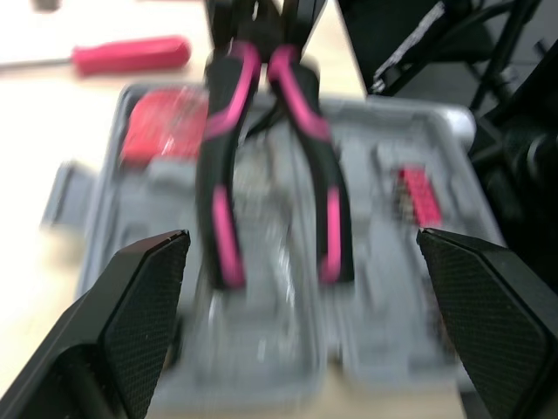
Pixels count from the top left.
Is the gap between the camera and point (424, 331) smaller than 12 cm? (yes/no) no
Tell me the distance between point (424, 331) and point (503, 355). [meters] 0.13
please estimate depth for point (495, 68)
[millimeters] 1005
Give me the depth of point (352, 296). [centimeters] 19
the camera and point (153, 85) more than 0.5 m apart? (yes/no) no
